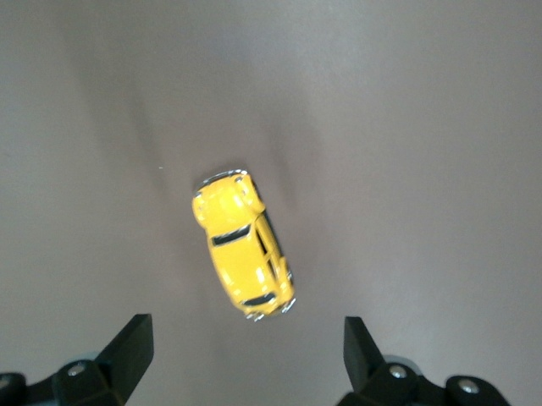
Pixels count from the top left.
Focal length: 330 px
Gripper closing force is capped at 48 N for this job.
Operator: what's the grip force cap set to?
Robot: 48 N
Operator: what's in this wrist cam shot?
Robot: A yellow toy car sits on a plain grey surface, with two black gripper fingers showing at the bottom corners.
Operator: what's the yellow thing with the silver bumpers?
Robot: a toy car
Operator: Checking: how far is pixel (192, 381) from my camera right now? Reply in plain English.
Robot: From where the picture was taken, pixel (192, 381) is about 278 mm away.
